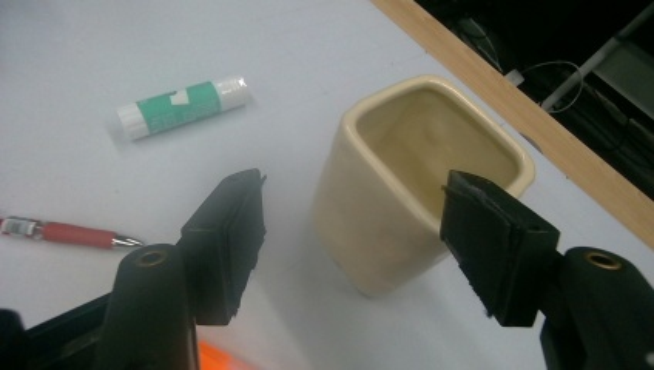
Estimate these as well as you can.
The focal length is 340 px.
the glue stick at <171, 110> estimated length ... 4 inches
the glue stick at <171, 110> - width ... 1 inch
